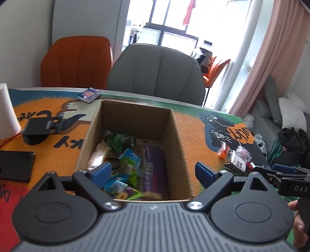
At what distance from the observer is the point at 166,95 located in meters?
0.722

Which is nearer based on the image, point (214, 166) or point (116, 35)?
point (214, 166)

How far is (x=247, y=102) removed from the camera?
171.7 cm

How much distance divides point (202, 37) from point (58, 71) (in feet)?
9.668

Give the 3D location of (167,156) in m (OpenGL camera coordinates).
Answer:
(0.028, -0.055, -0.292)

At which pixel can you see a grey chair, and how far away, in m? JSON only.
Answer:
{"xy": [157, 72], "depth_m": 0.684}

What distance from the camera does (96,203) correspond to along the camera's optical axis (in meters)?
0.062

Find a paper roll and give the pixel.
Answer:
(6, 110)

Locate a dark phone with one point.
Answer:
(15, 164)

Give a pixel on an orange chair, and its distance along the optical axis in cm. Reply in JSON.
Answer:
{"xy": [77, 62], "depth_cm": 71.1}

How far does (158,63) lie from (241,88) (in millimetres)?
1567

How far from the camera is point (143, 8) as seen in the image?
2172mm

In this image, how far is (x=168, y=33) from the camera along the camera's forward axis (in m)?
2.577

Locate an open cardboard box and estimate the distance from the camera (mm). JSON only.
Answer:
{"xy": [135, 116], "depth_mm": 320}

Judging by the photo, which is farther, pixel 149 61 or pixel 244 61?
pixel 244 61

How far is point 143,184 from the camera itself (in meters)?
0.242

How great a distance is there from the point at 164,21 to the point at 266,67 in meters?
2.179

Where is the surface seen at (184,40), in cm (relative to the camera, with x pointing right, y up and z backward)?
(67.9, 196.2, -268.3)

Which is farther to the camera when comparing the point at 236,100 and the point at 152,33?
the point at 152,33

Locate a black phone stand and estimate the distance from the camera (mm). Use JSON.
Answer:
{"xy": [42, 127], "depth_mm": 288}

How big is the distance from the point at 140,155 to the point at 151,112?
97mm

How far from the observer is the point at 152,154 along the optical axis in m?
0.286

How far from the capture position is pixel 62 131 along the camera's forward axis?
0.328 metres
